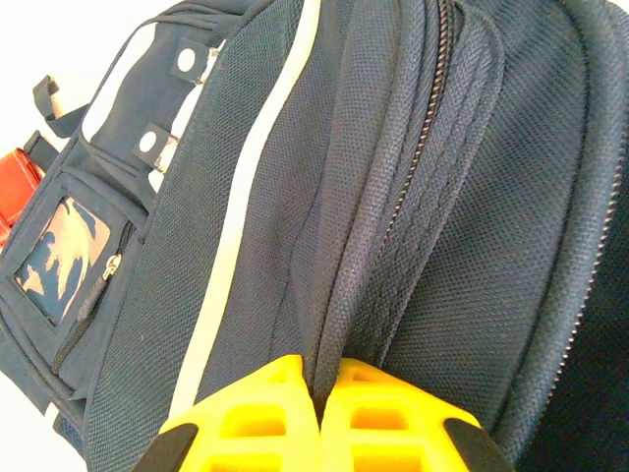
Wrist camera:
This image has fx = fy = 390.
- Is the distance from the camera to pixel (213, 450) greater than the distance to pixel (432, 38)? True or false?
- false
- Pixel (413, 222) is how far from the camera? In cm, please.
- 8.2 cm
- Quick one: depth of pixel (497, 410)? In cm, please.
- 7.4 cm
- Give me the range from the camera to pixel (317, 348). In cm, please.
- 7.8 cm
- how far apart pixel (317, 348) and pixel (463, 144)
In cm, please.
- 5.2 cm
